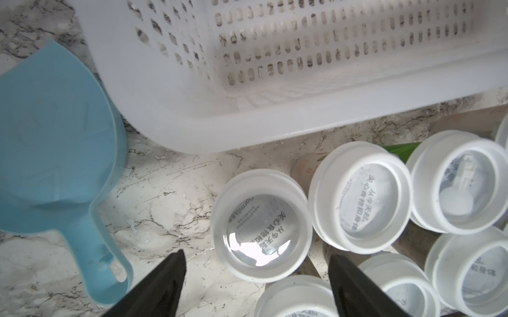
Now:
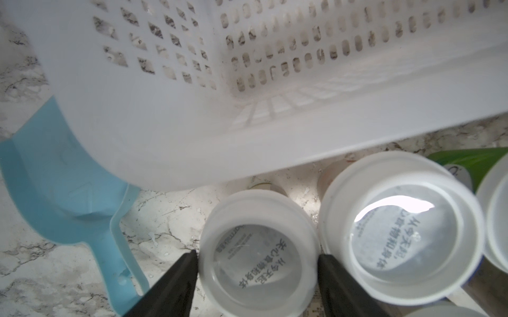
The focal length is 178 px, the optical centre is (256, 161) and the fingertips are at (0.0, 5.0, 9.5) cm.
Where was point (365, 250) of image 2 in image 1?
[344, 218]
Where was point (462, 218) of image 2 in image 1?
[401, 187]
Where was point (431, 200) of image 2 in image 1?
[382, 175]
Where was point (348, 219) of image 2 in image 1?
[336, 193]
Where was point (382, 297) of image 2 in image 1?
[356, 249]
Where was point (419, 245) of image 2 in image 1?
[376, 209]
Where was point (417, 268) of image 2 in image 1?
[375, 227]
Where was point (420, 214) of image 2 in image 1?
[375, 186]
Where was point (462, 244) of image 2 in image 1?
[401, 206]
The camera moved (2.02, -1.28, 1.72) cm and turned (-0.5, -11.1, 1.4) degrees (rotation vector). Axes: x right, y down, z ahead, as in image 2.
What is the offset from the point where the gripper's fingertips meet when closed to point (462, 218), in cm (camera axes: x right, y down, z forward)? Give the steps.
In image 1: (401, 187)
Lens distortion: small
With the camera's turn undone = (401, 187) rotated by (0.5, 11.1, -1.4) degrees = (471, 186)
Shift in y = 186 − 218 = -32 px
Pixels from centre = 186 − 161 = 25 px
Depth = (focal length × move down − pixels from centre × move ahead) / shift = (178 × (-1.28) − 25 × 1.72) / (-32) = (-227.84 − 43) / (-32) = -270.84 / (-32) = 8.5 cm
Right of the camera ≈ 9.9 cm
Down from the camera ≈ 2.5 cm
Offset = (right, down, depth) − fingertips = (9.9, 2.5, 8.5) − (0.0, 5.0, 9.5) = (9.9, -2.5, -1.0) cm
Between the fingers? no
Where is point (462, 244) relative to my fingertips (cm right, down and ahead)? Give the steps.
In image 1: (401, 206)
Lens distortion: small
With the camera's turn undone = (401, 206) rotated by (0.5, 11.1, -1.4) degrees = (471, 209)
Shift in y = 209 − 244 = -35 px
Pixels from centre = 209 − 161 = 48 px
Depth = (focal length × move down − pixels from centre × move ahead) / shift = (178 × (-1.28) − 48 × 1.72) / (-35) = (-227.84 − 82.56) / (-35) = -310.4 / (-35) = 8.9 cm
Right of the camera ≈ 10.3 cm
Down from the camera ≈ 3.9 cm
Offset = (right, down, depth) − fingertips = (10.3, 3.9, 8.9) − (0.0, 5.0, 9.5) = (10.3, -1.1, -0.6) cm
Between the fingers? no
